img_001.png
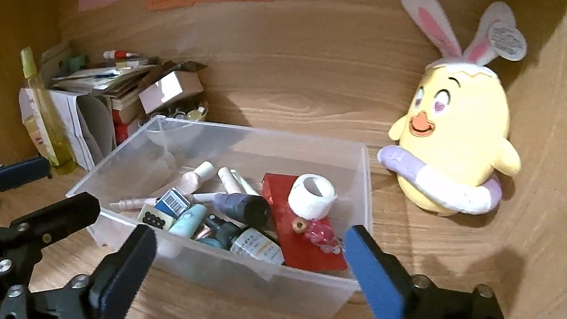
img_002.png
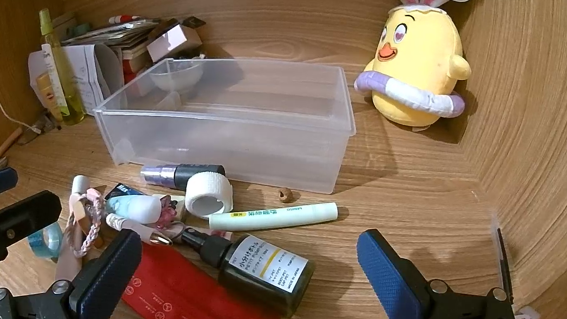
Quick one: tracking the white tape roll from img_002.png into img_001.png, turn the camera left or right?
right

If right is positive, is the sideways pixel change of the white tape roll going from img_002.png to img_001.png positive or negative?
positive

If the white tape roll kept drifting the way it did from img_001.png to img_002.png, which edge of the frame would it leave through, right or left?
left

